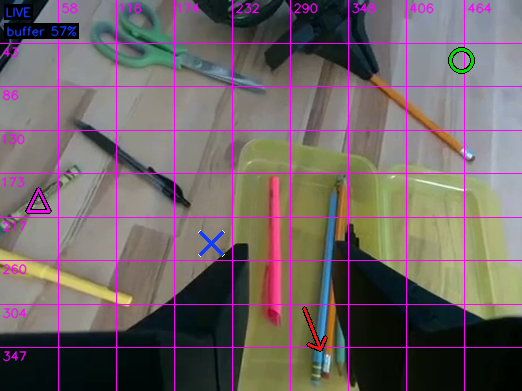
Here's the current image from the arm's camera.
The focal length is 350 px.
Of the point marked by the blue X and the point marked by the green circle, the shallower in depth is the point marked by the blue X.
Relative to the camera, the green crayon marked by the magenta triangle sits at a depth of 12.1 inches.
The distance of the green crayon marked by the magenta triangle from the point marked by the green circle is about 20.2 inches.
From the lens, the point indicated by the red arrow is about 11.9 inches away.
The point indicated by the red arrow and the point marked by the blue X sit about 5.2 inches from each other.
